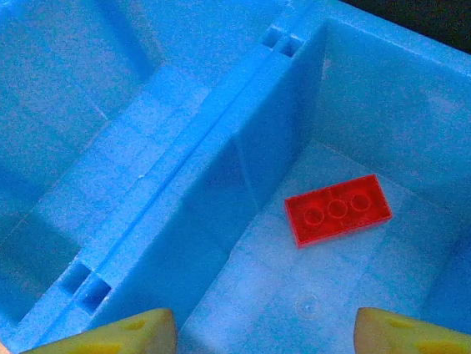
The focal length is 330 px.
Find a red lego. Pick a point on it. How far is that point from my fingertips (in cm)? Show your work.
Where the fingertips would meet: at (264, 325), depth ≈ 9.3 cm
Red lego: at (338, 209), depth ≈ 21.6 cm
Ahead = object depth − fingertip depth = 21.6 − 9.3 = 12.3 cm
Right of the fingertips ≈ 5.0 cm
Down from the fingertips ≈ -3.1 cm
Total distance = √(ahead² + right² + down²) = √(12.3² + 5.0² + (-3.1)²) = 13.6 cm
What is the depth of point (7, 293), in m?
0.201
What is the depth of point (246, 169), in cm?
17.1
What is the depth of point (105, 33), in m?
0.229
